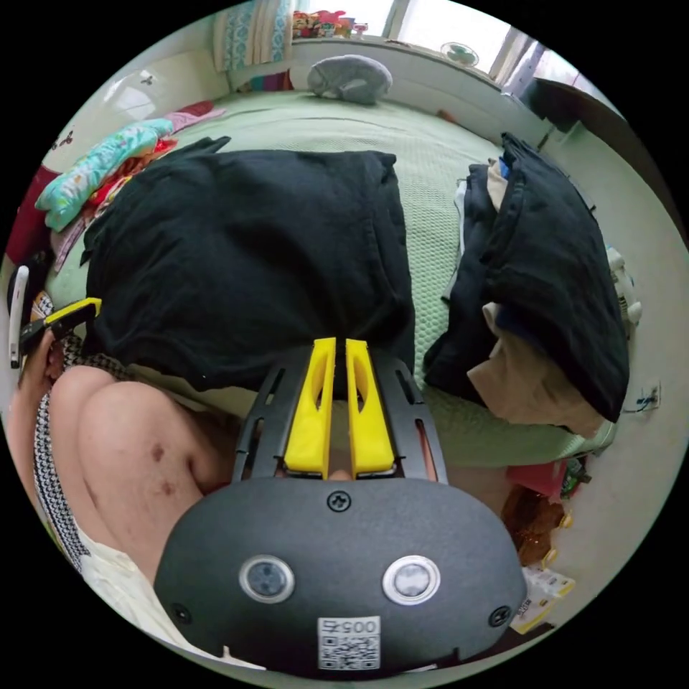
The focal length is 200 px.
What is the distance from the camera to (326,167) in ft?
0.668

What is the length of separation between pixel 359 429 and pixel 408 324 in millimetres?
119

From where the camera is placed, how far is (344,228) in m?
0.178

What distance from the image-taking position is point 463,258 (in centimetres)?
15.9

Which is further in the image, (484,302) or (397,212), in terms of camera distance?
(397,212)

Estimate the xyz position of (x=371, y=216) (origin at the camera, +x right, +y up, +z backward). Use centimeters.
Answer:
(2.6, 13.9, -18.5)

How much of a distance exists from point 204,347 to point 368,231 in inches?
7.45

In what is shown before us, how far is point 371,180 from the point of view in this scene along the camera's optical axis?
20.3cm

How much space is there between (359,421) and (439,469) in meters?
0.035

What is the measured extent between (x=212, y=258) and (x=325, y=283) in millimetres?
123

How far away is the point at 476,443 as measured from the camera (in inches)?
6.74

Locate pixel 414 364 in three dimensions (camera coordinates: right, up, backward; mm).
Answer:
(58, -15, -163)

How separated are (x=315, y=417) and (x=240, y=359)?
11.2cm

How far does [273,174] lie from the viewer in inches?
7.36

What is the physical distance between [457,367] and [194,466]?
287 mm

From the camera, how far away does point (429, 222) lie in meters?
0.209

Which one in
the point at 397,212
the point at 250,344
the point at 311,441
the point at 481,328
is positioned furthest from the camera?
the point at 397,212

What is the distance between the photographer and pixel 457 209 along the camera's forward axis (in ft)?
0.731

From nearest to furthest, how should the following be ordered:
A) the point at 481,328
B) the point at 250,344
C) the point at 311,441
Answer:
the point at 311,441
the point at 481,328
the point at 250,344

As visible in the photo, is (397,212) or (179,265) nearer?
(179,265)

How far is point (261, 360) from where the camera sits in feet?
0.511

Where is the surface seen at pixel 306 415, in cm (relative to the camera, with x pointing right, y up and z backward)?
(-1.6, -2.6, -7.4)
